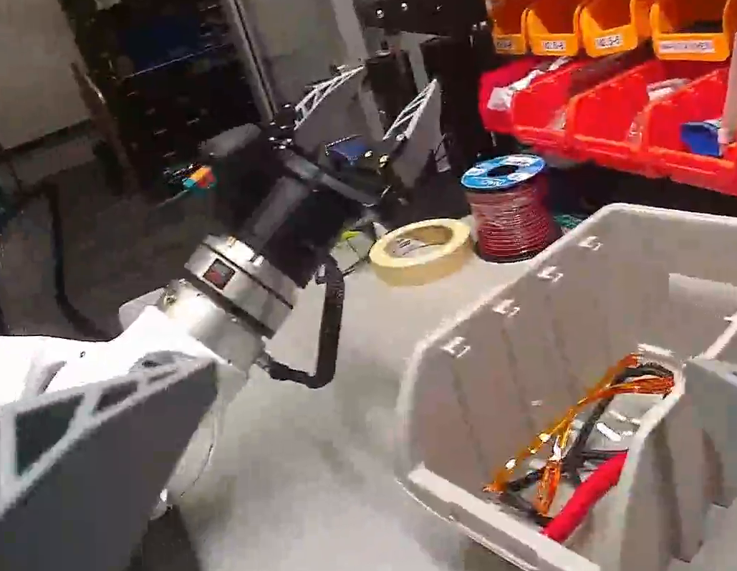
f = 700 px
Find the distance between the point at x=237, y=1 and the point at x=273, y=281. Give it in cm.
approximately 197.6cm
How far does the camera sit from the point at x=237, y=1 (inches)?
approximately 85.5in
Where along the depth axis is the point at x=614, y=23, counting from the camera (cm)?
approximately 72.5cm
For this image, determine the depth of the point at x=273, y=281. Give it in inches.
approximately 17.7in
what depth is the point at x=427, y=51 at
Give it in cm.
approximately 94.5cm
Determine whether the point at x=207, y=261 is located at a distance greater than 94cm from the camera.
no
